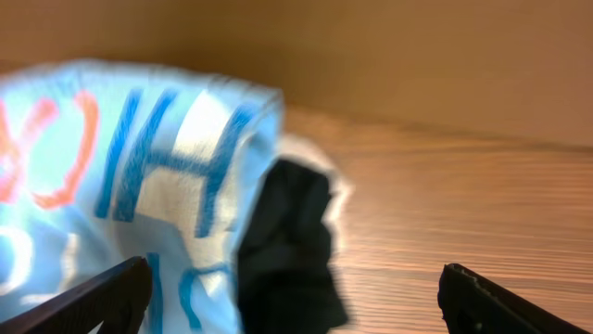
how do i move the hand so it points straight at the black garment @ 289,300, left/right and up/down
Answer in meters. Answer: left 0.004 and down 0.077
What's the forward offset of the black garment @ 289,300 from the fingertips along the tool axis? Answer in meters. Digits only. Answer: 0.055
